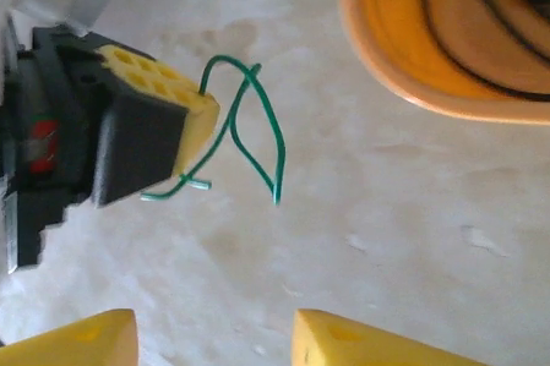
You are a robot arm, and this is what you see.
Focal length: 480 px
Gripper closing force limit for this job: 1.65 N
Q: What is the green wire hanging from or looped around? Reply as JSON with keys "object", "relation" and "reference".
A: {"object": "green wire", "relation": "looped around", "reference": "yellow tip of the black gripper at upper left"}
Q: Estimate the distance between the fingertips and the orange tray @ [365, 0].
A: 4.8 in.
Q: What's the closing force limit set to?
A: 1.65 N
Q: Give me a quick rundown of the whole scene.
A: A black gripper part with a yellow tip comes in from the upper left, with a thin green wire looped at its end. An orange container with dark curved lines in it is cut off at the top right, over a pale, mottled surface. Two yellow fingertips poke in along the bottom edge, with a gap between them.
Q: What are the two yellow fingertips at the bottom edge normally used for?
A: They're normally used to pinch and hold objects.
